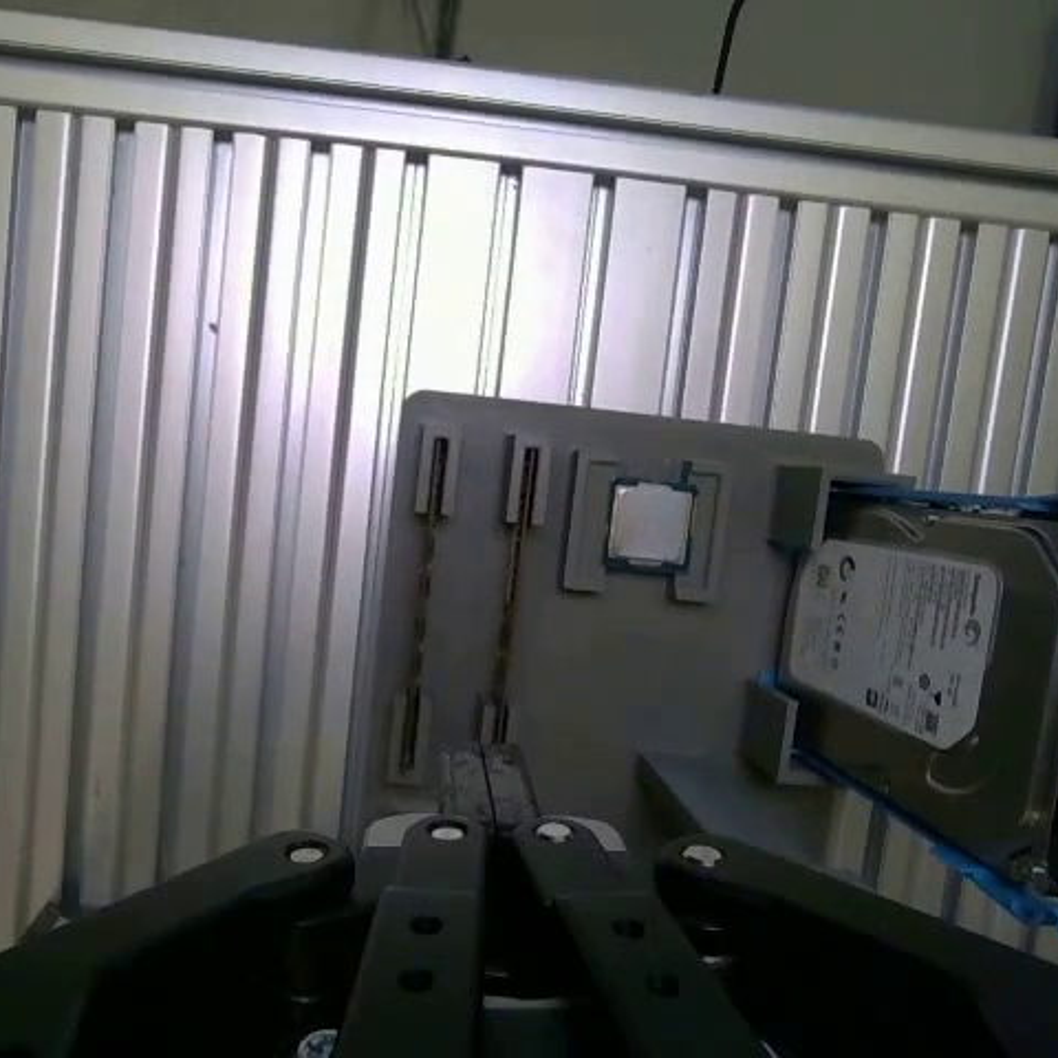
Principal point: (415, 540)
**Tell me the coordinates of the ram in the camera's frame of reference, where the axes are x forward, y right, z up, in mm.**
(359, 40, -21)

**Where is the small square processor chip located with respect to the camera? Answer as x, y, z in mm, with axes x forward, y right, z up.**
(351, 94, 6)

